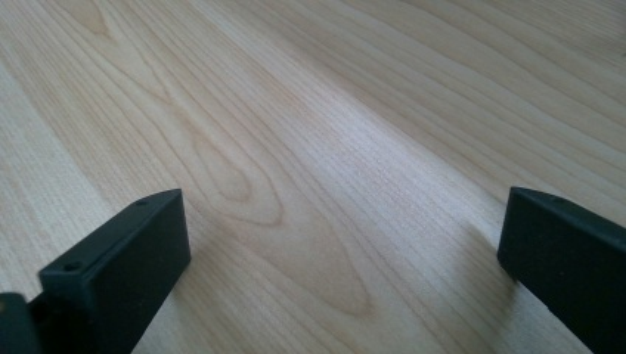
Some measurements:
### Taking depth into account, what's the distance between the point at (124, 242) and the point at (341, 230)? Use inches.
Looks like 2.3 inches.

### Which has more distance from the camera: the point at (539, 207) or the point at (341, 230)?
The point at (341, 230).

### Find the depth of the point at (241, 136). Use inches.
About 4.4 inches.

### For the point at (290, 300) and the point at (526, 25), whose distance to the camera is larger?
The point at (526, 25) is further away.

### How far is the point at (309, 295) from me, looking through this camera? Use inches.
It's about 3.4 inches away.

### I'm wondering how far the point at (290, 300) is from the point at (241, 136). Use inches.
Best guess: 2.2 inches.

### How far is the point at (309, 295) located from the point at (526, 25)? Use inches.
Best guess: 5.8 inches.

### I'd like the distance from the camera to the point at (124, 242). Use inches.
It's roughly 2.3 inches from the lens.

